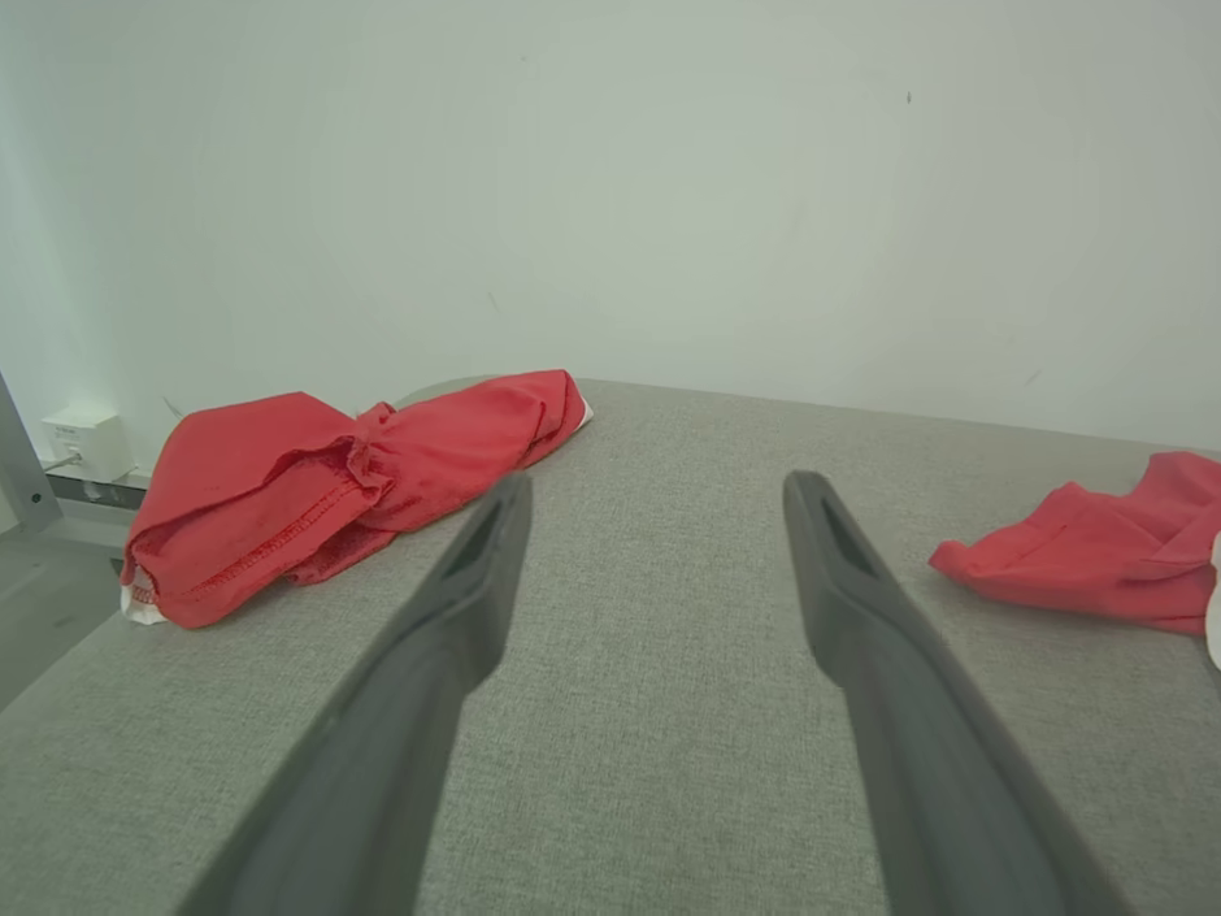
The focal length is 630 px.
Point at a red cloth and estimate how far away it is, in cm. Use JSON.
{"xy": [289, 489], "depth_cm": 29.3}
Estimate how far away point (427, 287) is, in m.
0.694
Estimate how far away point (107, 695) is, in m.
0.251
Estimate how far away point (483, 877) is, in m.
0.199
